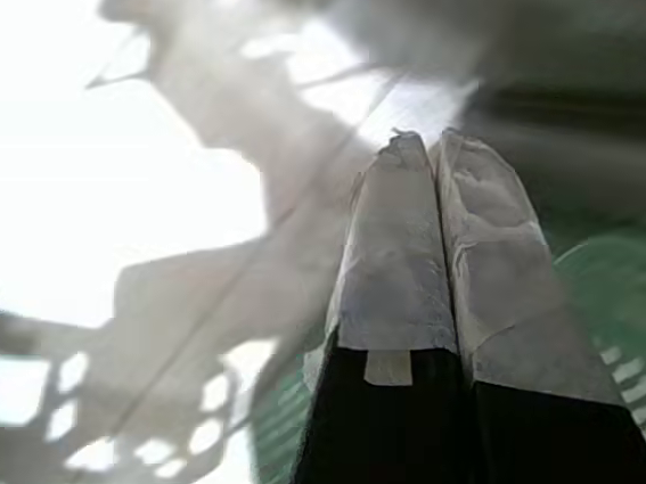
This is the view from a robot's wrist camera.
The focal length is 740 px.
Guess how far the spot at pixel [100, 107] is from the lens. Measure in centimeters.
About 65.9 centimeters.
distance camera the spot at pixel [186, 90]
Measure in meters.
About 0.675 meters.
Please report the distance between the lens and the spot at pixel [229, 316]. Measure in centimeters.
About 72.9 centimeters.
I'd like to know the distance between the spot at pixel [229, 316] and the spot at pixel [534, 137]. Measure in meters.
About 0.339 meters.
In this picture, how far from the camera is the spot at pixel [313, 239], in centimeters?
About 73.6 centimeters.
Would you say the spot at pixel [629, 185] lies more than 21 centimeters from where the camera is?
Yep.
